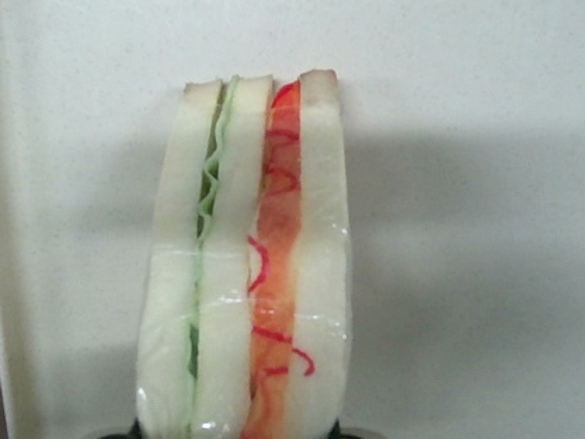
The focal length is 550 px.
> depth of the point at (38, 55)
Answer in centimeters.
roughly 16.8 cm
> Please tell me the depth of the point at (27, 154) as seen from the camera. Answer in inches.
roughly 6.9 in
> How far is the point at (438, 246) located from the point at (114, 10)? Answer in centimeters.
roughly 13.0 cm
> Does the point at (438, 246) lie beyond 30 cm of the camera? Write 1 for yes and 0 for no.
0
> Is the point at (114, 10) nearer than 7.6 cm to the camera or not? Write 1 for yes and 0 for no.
0
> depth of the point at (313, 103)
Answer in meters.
roughly 0.157 m
